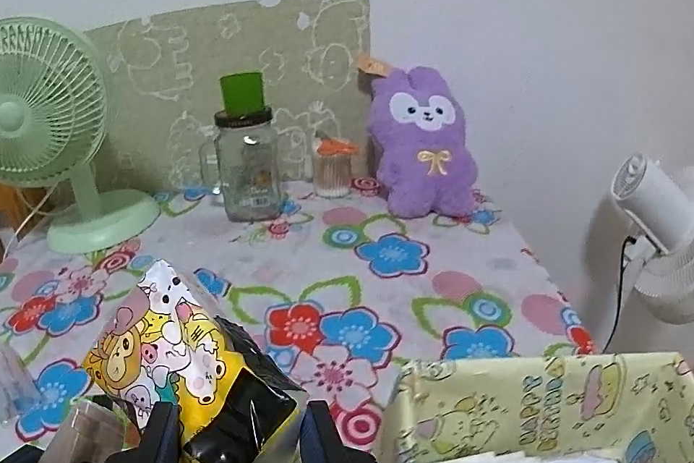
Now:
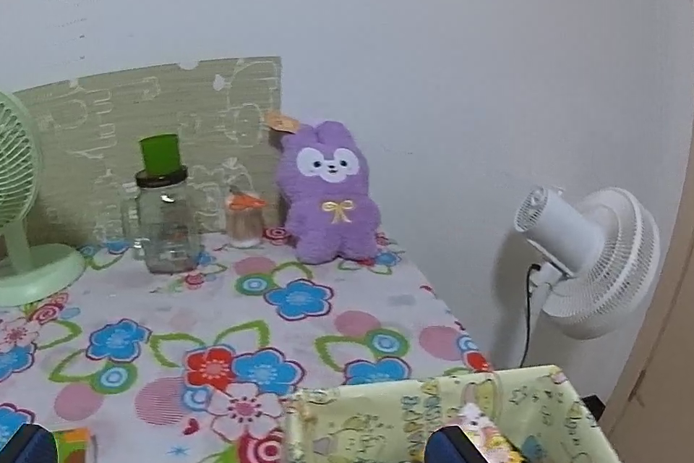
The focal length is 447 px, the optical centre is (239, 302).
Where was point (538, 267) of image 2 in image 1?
[633, 240]
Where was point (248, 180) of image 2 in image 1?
[335, 125]
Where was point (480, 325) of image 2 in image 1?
[573, 298]
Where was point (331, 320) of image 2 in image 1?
[428, 280]
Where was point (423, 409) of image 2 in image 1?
[544, 393]
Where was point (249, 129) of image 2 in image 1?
[336, 72]
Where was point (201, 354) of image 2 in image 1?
[285, 310]
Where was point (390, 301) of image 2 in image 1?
[489, 263]
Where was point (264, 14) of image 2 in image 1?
out of view
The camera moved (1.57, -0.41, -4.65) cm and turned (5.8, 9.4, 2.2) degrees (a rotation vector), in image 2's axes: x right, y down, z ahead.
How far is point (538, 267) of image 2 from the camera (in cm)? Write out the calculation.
Match in image 1: (633, 240)
Lens distortion: too large to triangulate
Depth by eye ~ 64.7 cm
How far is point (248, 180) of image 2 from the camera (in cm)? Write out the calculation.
Match in image 1: (335, 125)
Lens distortion: too large to triangulate
Depth by eye ~ 70.0 cm
